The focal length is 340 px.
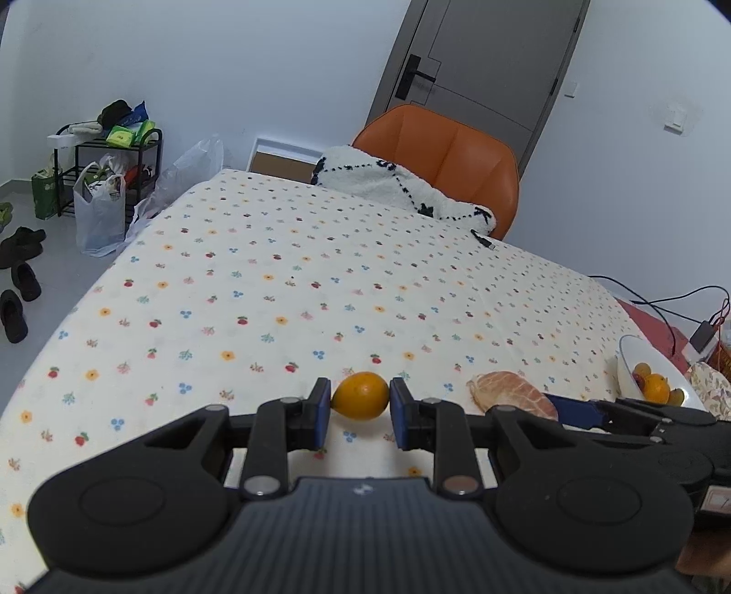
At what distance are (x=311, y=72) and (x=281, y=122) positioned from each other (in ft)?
0.914

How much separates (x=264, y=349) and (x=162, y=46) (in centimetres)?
177.5

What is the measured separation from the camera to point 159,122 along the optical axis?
129.4cm

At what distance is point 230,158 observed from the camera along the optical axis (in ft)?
4.374

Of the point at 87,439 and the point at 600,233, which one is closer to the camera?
the point at 87,439

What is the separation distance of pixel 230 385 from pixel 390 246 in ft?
0.790

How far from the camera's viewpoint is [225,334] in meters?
0.191

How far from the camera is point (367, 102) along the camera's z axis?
54.17 inches

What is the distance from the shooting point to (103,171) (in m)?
1.126

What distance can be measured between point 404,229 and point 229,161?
48.79 inches

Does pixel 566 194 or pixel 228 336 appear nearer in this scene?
pixel 228 336

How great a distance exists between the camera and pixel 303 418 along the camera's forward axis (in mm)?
106

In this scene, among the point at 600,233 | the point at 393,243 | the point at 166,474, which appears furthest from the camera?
the point at 600,233

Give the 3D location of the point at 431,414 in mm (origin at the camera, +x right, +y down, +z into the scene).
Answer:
(23, 36, 108)

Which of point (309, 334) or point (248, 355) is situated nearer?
point (248, 355)

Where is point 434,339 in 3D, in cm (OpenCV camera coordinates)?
(5.5, 2.6, 25.3)

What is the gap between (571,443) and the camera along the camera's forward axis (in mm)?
70

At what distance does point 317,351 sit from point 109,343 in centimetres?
12.8

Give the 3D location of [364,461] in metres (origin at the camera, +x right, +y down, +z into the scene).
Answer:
(0.001, 0.077, 0.156)

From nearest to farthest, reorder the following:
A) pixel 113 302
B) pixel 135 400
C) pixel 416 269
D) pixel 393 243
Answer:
pixel 135 400
pixel 113 302
pixel 416 269
pixel 393 243

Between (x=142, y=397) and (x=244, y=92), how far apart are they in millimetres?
1601

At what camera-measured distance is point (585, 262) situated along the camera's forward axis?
112.5 cm

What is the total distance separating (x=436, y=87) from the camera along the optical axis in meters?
1.329
